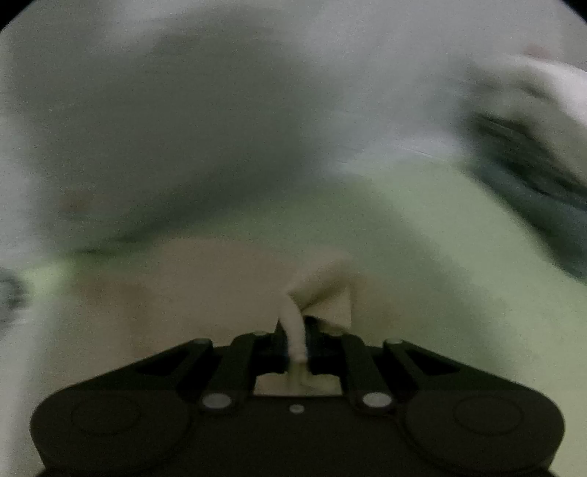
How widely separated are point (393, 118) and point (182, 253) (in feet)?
1.142

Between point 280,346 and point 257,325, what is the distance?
0.491ft

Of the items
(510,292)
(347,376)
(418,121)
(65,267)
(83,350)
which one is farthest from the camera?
(65,267)

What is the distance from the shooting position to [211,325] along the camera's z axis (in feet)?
0.816

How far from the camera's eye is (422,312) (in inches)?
7.67

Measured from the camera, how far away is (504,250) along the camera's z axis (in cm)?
20.7

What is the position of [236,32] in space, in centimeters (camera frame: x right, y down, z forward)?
(-6.2, -24.0, 22.9)

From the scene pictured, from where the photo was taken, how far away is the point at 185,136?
0.307 meters

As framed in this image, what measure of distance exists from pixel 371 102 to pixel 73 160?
43.1 cm

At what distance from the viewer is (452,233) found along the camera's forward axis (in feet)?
0.812

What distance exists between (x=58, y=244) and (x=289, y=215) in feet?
1.608

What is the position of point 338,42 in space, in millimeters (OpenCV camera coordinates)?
(54, -238, 248)

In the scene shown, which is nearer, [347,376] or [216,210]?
[347,376]

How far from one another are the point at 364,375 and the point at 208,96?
323mm

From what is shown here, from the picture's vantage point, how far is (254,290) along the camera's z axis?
27.2 cm

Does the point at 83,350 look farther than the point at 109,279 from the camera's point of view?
No

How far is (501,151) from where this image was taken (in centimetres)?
29.0

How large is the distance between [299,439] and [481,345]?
178 mm

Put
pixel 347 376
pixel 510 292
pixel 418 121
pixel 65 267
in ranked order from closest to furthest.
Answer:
1. pixel 347 376
2. pixel 510 292
3. pixel 418 121
4. pixel 65 267

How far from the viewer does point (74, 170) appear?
308mm

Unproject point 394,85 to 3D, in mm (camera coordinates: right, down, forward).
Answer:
(131, -211, 290)

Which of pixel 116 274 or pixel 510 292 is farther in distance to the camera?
pixel 116 274

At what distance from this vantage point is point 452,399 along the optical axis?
0.048 metres
